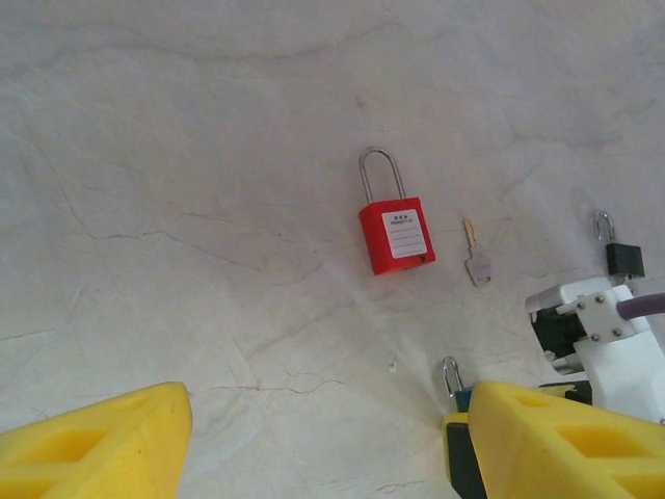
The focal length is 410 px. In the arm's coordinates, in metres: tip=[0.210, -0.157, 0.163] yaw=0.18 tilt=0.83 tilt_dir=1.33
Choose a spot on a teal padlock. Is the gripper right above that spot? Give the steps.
Teal padlock: at (449, 375)
Where the gripper would land: (220, 385)
Error right in the picture ≈ 0.152 m
Error up in the picture ≈ 0.003 m
Picture right, in the arm's axes = (cos(yaw), sin(yaw)) = (cos(0.18), sin(0.18)) = (0.984, 0.179)
Picture up, in the arm's axes = (-sin(yaw), cos(yaw)) = (-0.179, 0.984)
Move = error right × picture right + error up × picture up = 0.152 × (0.984, 0.179) + 0.003 × (-0.179, 0.984) = (0.149, 0.030) m
Target = tip + move = (0.210, -0.157) + (0.149, 0.030) = (0.359, -0.127) m
Distance to move = √(0.149² + 0.030²) = 0.152 m
Lined up (within 0.02 m)? 0.152 ≥ 0.02, so no
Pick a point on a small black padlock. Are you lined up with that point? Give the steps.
Small black padlock: at (623, 257)
Where the gripper would land: (220, 385)
Error right in the picture ≈ 0.341 m
Error up in the picture ≈ 0.101 m
Picture right, in the arm's axes = (cos(yaw), sin(yaw)) = (cos(0.18), sin(0.18)) = (0.984, 0.179)
Picture up, in the arm's axes = (-sin(yaw), cos(yaw)) = (-0.179, 0.984)
Move = error right × picture right + error up × picture up = 0.341 × (0.984, 0.179) + 0.101 × (-0.179, 0.984) = (0.317, 0.160) m
Target = tip + move = (0.210, -0.157) + (0.317, 0.160) = (0.527, 0.003) m
Distance to move = √(0.317² + 0.160²) = 0.355 m
Lined up (within 0.02 m)? 0.355 ≥ 0.02, so no
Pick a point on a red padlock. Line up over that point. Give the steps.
Red padlock: at (395, 235)
Where the gripper would land: (220, 385)
Error right in the picture ≈ 0.101 m
Error up in the picture ≈ 0.090 m
Picture right, in the arm's axes = (cos(yaw), sin(yaw)) = (cos(0.18), sin(0.18)) = (0.984, 0.179)
Picture up, in the arm's axes = (-sin(yaw), cos(yaw)) = (-0.179, 0.984)
Move = error right × picture right + error up × picture up = 0.101 × (0.984, 0.179) + 0.090 × (-0.179, 0.984) = (0.083, 0.107) m
Target = tip + move = (0.210, -0.157) + (0.083, 0.107) = (0.293, -0.050) m
Distance to move = √(0.083² + 0.107²) = 0.135 m
Lined up before the move (within 0.02 m)? 0.135 ≥ 0.02, so no
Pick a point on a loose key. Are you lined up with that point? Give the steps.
Loose key: at (477, 257)
Where the gripper would land: (220, 385)
Error right in the picture ≈ 0.185 m
Error up in the picture ≈ 0.088 m
Picture right, in the arm's axes = (cos(yaw), sin(yaw)) = (cos(0.18), sin(0.18)) = (0.984, 0.179)
Picture up, in the arm's axes = (-sin(yaw), cos(yaw)) = (-0.179, 0.984)
Move = error right × picture right + error up × picture up = 0.185 × (0.984, 0.179) + 0.088 × (-0.179, 0.984) = (0.166, 0.120) m
Target = tip + move = (0.210, -0.157) + (0.166, 0.120) = (0.376, -0.037) m
Distance to move = √(0.166² + 0.120²) = 0.205 m
Lined up (within 0.02 m)? 0.205 ≥ 0.02, so no
